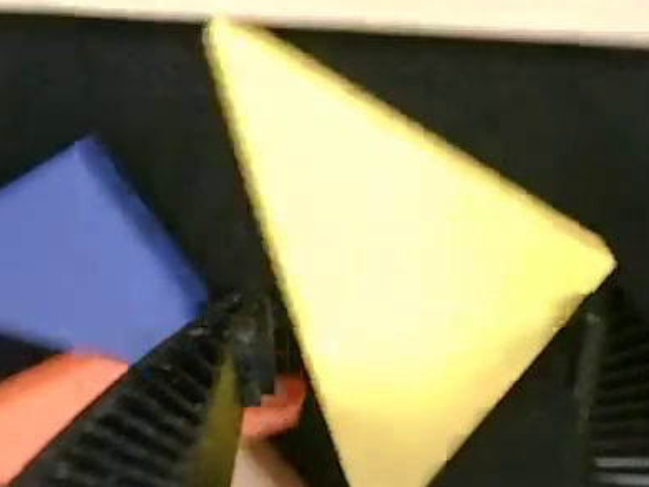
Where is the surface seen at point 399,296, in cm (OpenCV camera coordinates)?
(1.3, 0.9, 12.9)

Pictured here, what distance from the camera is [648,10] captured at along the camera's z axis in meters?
0.10

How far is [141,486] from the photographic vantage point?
9.1 centimetres

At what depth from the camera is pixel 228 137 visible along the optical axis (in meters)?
0.12

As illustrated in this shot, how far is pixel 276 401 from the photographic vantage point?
13.9 cm

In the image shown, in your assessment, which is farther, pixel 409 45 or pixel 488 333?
pixel 488 333

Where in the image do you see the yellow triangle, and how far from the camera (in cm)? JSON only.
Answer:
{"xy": [407, 263], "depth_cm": 12.6}

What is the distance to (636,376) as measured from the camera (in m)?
0.10

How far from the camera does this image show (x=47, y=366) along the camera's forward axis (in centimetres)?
13.6

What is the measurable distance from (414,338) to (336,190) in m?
0.03

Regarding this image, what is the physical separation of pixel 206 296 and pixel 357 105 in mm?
43

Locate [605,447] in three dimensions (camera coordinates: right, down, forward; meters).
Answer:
(0.033, 0.024, 0.091)

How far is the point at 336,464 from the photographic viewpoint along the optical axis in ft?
0.50

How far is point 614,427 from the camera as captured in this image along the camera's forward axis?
9.4 centimetres

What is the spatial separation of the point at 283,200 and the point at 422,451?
5.9cm

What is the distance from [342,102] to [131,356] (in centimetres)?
5.5
